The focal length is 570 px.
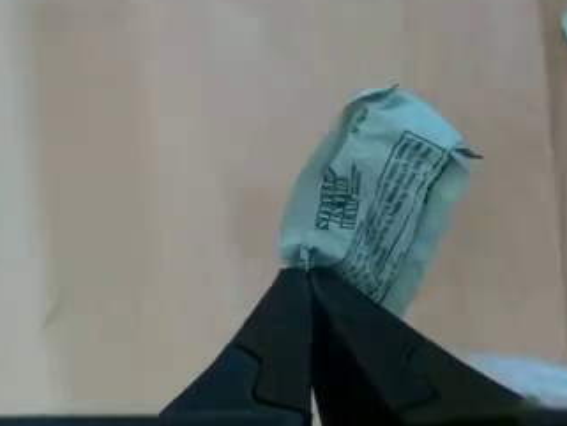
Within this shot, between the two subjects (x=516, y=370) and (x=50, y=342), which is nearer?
(x=516, y=370)

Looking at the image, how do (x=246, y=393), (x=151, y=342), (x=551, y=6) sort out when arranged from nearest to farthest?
1. (x=246, y=393)
2. (x=551, y=6)
3. (x=151, y=342)

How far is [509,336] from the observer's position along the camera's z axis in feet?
0.660

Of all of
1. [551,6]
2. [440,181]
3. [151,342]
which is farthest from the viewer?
[151,342]

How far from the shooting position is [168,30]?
207mm

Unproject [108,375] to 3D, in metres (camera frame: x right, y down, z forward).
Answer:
(-0.068, 0.063, 0.219)

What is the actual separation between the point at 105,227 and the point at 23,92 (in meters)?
0.062

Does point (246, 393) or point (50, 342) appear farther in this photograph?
point (50, 342)

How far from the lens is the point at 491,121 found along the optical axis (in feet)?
0.645

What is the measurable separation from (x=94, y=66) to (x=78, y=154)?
34mm

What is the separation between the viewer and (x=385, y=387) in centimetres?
6.5

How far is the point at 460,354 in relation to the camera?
0.204 m

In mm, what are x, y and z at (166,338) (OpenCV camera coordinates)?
(-44, 47, 215)

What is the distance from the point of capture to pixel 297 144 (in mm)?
205

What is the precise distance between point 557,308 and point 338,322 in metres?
0.144

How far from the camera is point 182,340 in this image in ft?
0.705

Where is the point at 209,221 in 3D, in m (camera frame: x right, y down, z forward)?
(-0.028, 0.003, 0.211)

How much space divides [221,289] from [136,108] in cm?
7.4

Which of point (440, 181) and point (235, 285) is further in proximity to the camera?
point (235, 285)

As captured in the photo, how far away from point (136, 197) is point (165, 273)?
31 millimetres

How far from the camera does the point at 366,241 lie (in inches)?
4.41

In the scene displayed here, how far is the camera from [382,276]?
11.3 centimetres
